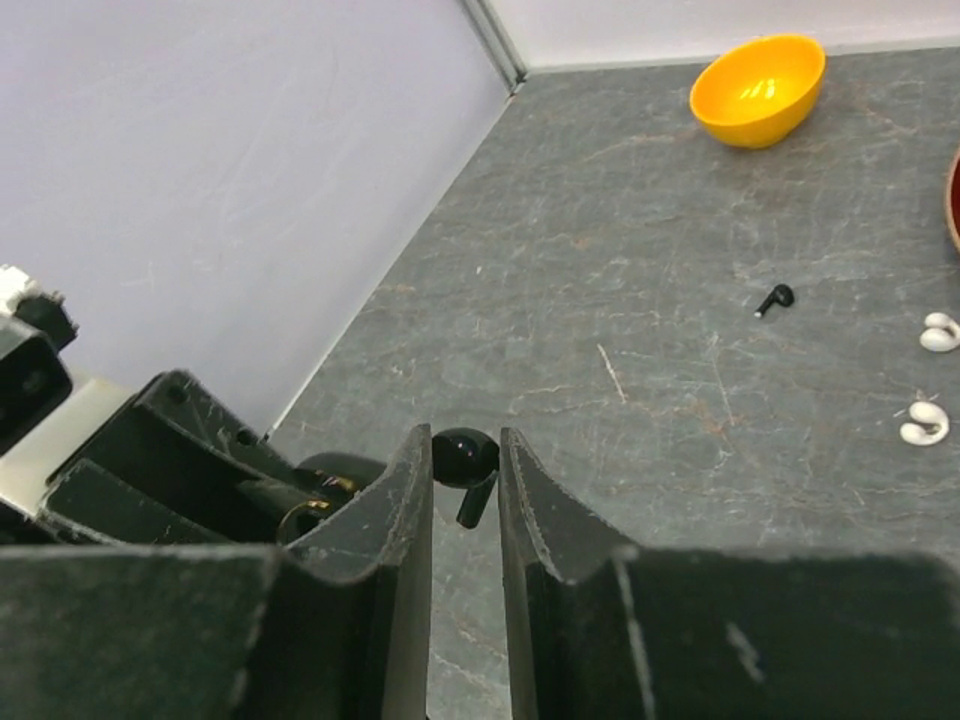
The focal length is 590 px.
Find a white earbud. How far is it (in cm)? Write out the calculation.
Location: (932, 431)
Edges: (918, 445), (935, 405)
Apparent size = sqrt((935 - 918)^2 + (445 - 405)^2) = 43 px
Real size: about 2.7 cm
Distance from the camera = focal length * real size / apparent size = 590 * 2.7 / 43 = 37.0 cm
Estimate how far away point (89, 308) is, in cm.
62.3
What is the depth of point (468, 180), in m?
0.785
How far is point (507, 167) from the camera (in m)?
0.756
